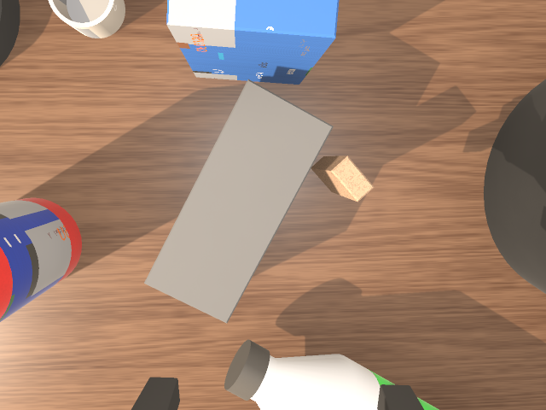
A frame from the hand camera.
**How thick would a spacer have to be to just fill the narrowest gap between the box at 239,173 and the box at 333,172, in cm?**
0.9

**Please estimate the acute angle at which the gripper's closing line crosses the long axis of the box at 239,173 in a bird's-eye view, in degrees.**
62

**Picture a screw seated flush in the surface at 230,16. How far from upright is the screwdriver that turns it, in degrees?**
0

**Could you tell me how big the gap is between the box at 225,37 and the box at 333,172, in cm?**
4.7

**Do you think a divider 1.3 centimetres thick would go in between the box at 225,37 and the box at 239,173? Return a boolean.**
False

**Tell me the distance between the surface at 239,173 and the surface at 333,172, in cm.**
4.7

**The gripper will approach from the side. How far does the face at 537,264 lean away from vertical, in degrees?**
7

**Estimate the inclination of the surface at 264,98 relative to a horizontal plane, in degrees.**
0

